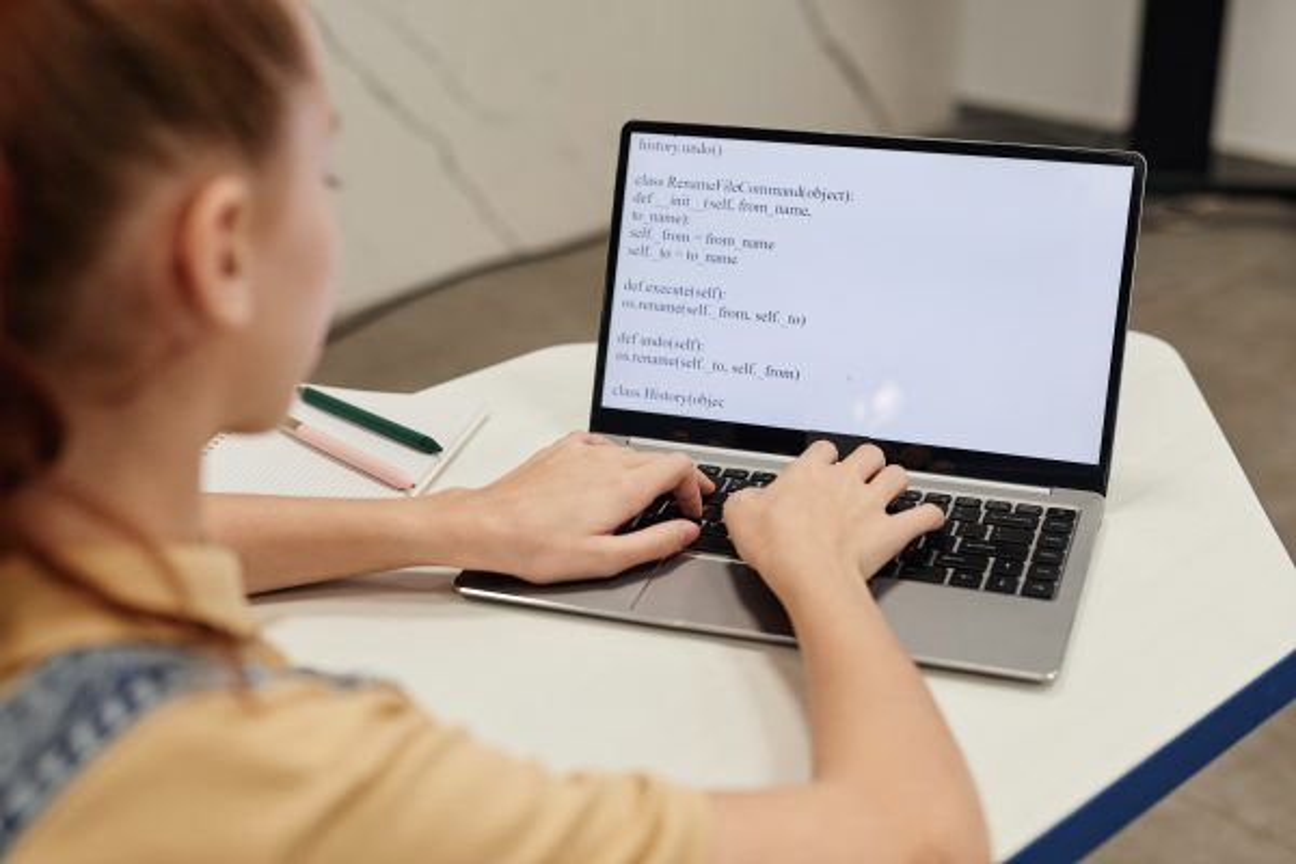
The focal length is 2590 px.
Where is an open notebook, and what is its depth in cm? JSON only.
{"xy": [329, 474], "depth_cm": 162.9}
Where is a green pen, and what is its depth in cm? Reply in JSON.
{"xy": [370, 420], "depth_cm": 167.3}
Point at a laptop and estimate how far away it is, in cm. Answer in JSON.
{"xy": [871, 355], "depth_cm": 159.2}
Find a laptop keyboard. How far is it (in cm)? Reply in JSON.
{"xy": [932, 556], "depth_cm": 147.9}
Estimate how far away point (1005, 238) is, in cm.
156.6
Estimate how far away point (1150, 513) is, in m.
1.548
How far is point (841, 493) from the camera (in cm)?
147.7
